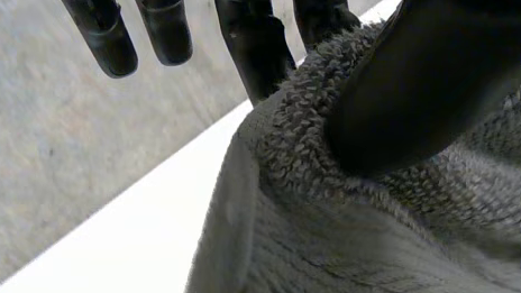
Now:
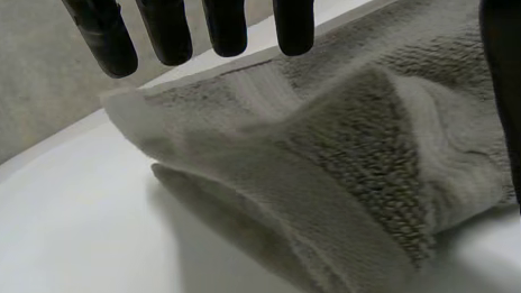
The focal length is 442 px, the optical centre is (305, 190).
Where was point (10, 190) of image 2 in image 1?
out of view
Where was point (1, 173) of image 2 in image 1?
out of view
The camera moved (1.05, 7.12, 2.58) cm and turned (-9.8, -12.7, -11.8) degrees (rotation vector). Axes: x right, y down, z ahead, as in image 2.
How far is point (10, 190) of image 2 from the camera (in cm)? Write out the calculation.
In image 1: out of view, so can't triangulate
Estimated depth ≈ 50.7 cm
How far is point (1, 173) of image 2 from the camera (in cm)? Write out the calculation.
In image 1: out of view, so can't triangulate
Estimated depth ≈ 57.3 cm
